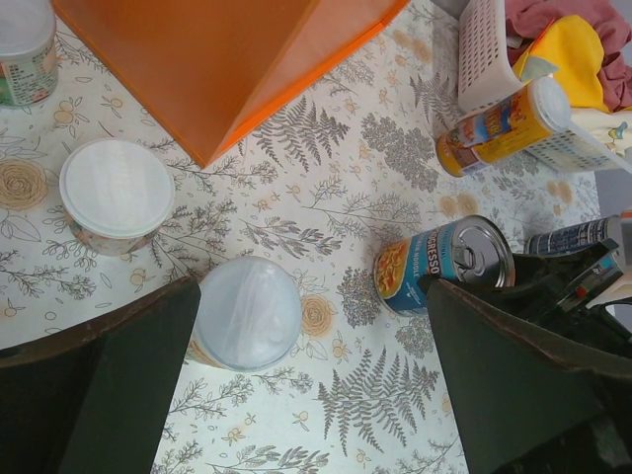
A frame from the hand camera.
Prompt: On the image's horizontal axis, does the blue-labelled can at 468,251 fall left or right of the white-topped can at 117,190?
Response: right

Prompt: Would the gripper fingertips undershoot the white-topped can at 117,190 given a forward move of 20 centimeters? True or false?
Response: false

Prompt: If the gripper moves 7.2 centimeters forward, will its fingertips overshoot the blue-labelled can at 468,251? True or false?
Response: false

